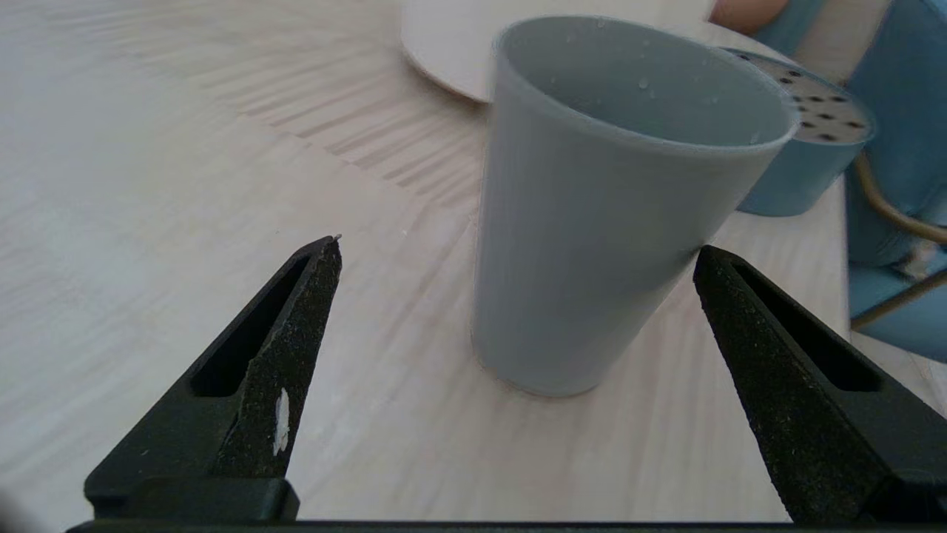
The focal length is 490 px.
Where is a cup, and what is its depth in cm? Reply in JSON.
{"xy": [603, 209], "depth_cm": 11.4}
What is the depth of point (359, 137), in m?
0.308
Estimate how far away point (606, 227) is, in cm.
11.7
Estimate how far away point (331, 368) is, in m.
0.182
